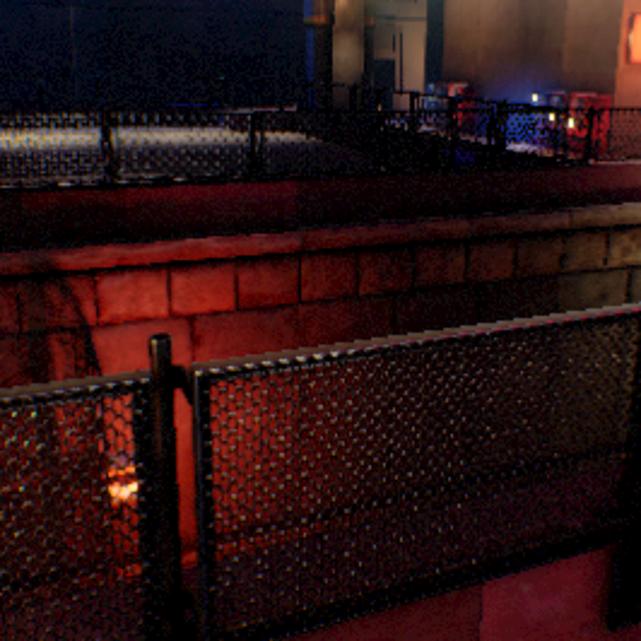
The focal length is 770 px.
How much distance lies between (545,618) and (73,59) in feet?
142

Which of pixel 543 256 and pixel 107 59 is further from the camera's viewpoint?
pixel 107 59

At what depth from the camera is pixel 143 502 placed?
9.21 ft

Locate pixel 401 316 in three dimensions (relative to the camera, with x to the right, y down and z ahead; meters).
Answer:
(1.67, -0.14, 15.59)

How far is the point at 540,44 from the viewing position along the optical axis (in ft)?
94.0

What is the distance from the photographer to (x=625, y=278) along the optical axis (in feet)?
57.1

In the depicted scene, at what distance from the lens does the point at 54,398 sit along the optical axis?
8.41ft

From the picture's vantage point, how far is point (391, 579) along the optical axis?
3312 millimetres

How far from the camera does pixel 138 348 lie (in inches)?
547

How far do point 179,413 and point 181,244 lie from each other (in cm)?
325

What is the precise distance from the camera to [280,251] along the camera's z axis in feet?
46.0

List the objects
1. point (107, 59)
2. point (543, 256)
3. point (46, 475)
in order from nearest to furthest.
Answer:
point (46, 475)
point (543, 256)
point (107, 59)

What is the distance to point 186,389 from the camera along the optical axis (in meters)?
2.82

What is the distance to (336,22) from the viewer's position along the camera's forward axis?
114ft

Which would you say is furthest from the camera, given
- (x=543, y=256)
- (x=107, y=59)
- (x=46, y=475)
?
(x=107, y=59)

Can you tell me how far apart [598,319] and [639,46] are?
83.7ft

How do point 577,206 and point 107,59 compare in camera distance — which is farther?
point 107,59

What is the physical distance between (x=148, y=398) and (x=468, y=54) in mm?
33984

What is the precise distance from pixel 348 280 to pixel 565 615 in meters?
11.1

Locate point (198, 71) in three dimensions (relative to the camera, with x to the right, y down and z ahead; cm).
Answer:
(-697, -1465, 4414)

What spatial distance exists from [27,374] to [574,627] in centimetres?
1119

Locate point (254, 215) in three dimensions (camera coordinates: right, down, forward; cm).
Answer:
(-117, -197, 1402)
